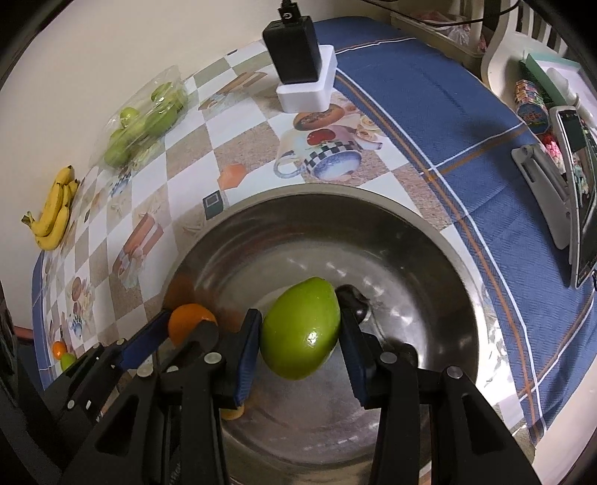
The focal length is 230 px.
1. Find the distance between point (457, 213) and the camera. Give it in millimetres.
144 millimetres
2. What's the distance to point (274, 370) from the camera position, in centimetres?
10.3 centimetres
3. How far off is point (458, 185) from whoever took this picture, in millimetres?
149 millimetres
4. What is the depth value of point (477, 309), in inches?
4.0 inches
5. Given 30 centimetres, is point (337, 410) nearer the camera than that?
Yep
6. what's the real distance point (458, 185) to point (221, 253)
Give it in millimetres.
200 millimetres
